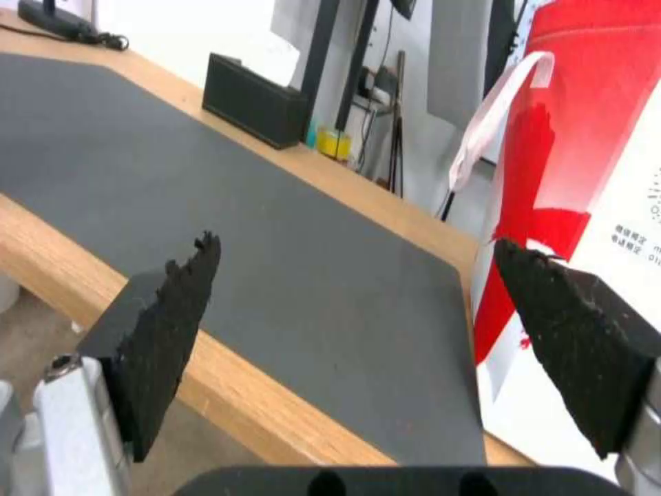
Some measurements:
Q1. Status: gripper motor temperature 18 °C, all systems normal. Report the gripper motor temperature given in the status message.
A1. The gripper motor temperature is 18 °C.

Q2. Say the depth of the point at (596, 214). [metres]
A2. 0.237 metres

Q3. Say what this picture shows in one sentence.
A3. A gripper with two black, rough-edged fingers is held over a wooden-edged table with a dark grey mat, next to a red and white bag.

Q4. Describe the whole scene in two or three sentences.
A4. A dark grey mat covers most of a light wood table, seen at a tilt between two black gripper fingers. A red and white bag with a pale handle stands on the right, and a black tissue box with a white tissue sits at the table's far edge. Behind the table are dark poles, cables and a small yellow object against a pale background.

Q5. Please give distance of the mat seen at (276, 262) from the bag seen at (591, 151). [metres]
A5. 0.314 metres

